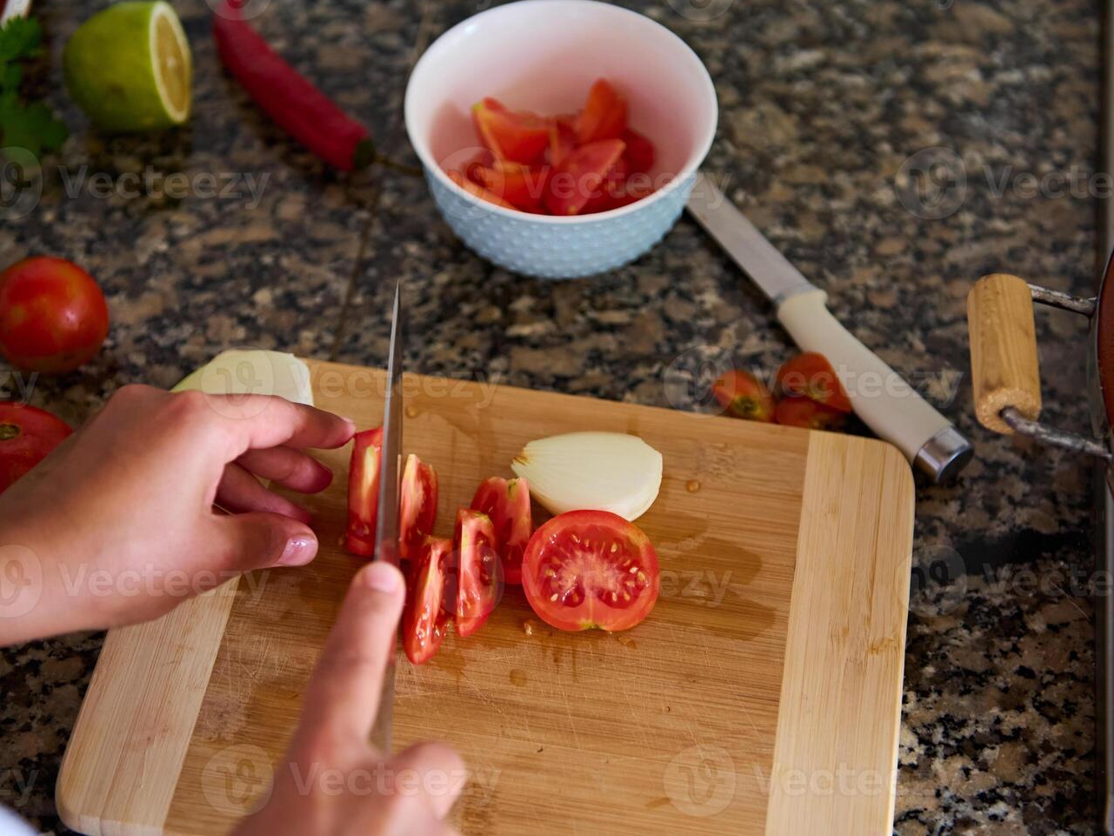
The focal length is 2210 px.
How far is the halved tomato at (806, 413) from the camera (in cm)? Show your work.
Opposite edges: (775, 403), (850, 414)
Actual size across the view ≈ 3.3 cm
Size in pixels = sqrt((850 - 775)^2 + (414 - 403)^2) = 76 px
Distance from the camera = focal length * actual size / size in pixels = 2210 * 3.3 / 76 = 96.0 cm
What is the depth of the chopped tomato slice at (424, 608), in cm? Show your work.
Opposite edges: (435, 536), (417, 665)
Actual size across the view ≈ 5.1 cm
Size in pixels = sqrt((435 - 417)^2 + (665 - 536)^2) = 130 px
Distance from the camera = focal length * actual size / size in pixels = 2210 * 5.1 / 130 = 86.7 cm
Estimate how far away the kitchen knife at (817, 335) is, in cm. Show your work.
Opposite edges: (689, 199), (957, 475)
Actual size across the view ≈ 16.7 cm
Size in pixels = sqrt((957 - 689)^2 + (475 - 199)^2) = 385 px
Distance from the camera = focal length * actual size / size in pixels = 2210 * 16.7 / 385 = 95.9 cm
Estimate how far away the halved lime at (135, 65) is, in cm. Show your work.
Opposite edges: (127, 1), (127, 132)
Actual size across the view ≈ 6.1 cm
Size in pixels = 132 - 1 = 131 px
Distance from the camera = focal length * actual size / size in pixels = 2210 * 6.1 / 131 = 102.9 cm
